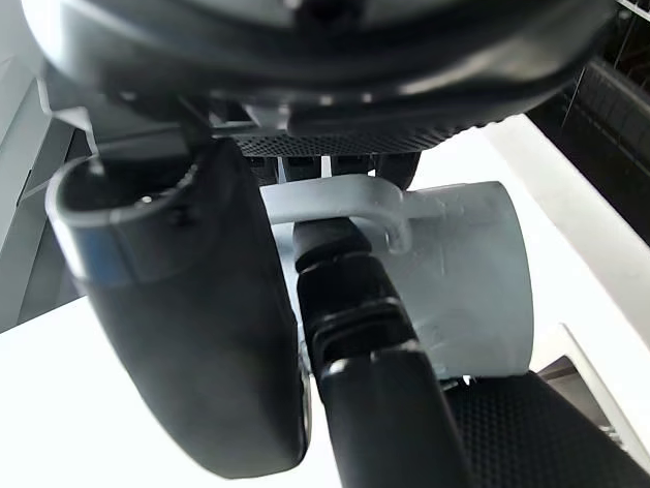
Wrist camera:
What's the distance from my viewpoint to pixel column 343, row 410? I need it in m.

0.058 m

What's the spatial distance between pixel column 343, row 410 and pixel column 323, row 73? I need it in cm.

5.7 cm

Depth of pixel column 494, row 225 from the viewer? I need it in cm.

8.8 cm

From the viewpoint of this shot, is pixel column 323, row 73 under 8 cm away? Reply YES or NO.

YES

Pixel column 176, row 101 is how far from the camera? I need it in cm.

4.9 cm

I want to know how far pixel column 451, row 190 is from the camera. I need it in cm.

9.4 cm

